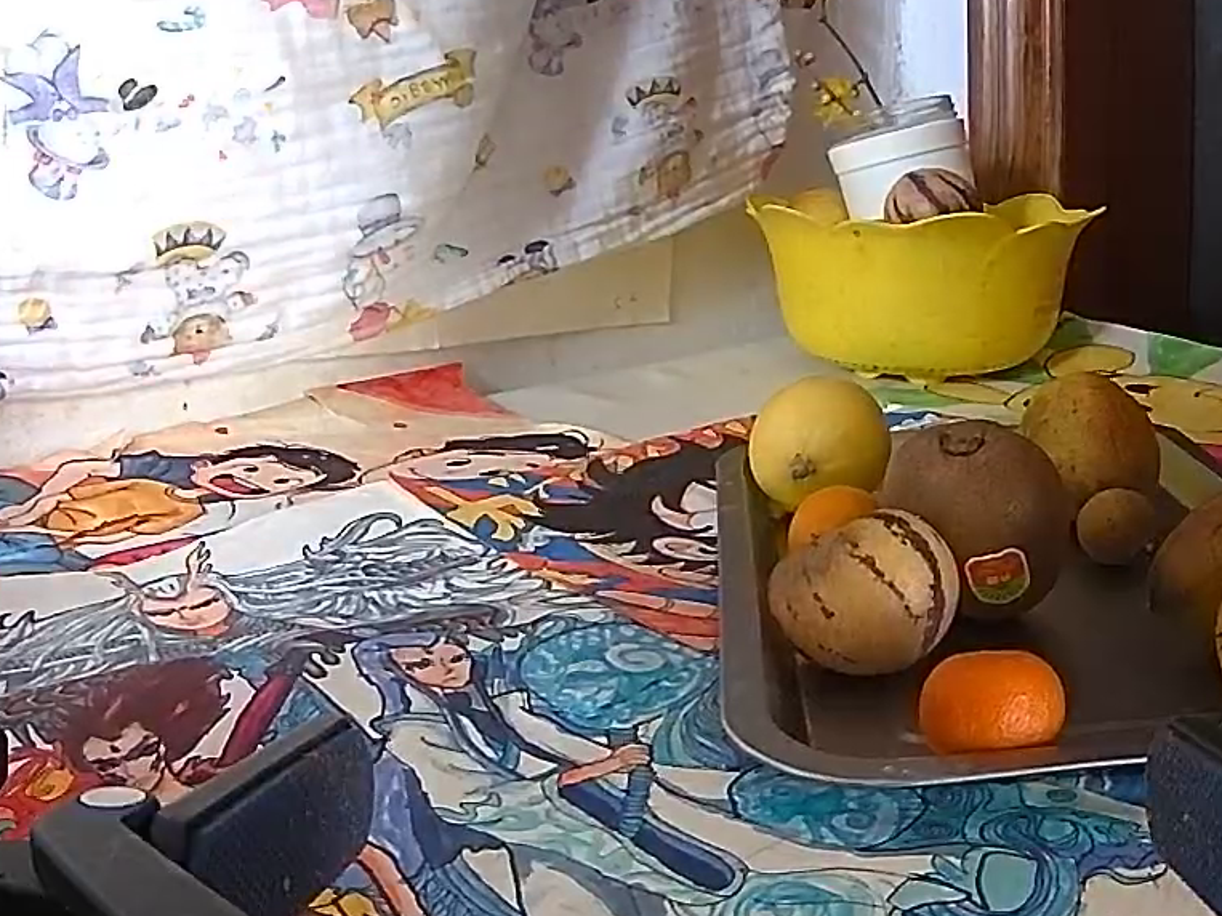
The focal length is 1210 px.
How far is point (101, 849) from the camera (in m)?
0.075
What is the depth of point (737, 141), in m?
0.742
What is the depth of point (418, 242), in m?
0.588
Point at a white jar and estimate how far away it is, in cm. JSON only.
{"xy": [899, 151], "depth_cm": 66.4}
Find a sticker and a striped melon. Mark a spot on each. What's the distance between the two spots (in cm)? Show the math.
Sticker: at (993, 577), depth ≈ 34.4 cm
Striped melon: at (862, 590), depth ≈ 31.1 cm
Gap in the image plane ≈ 4.1 cm
Depth gap = 34.4 − 31.1 = 3.3 cm
Total distance = √(gap in the image plane² + depth gap²) = √(4.1² + 3.3²) = 5.3 cm
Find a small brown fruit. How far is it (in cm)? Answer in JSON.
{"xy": [1115, 527], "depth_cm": 39.7}
